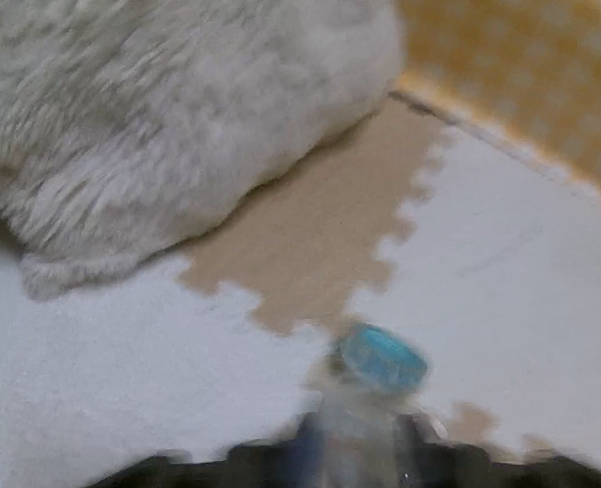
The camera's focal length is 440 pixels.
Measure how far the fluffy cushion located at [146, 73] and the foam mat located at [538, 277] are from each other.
About 28.2 cm.
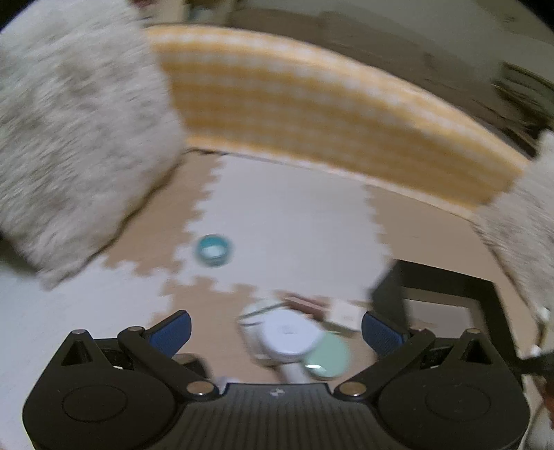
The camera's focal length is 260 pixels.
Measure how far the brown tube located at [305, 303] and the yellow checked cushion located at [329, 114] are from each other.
About 30.9 cm.
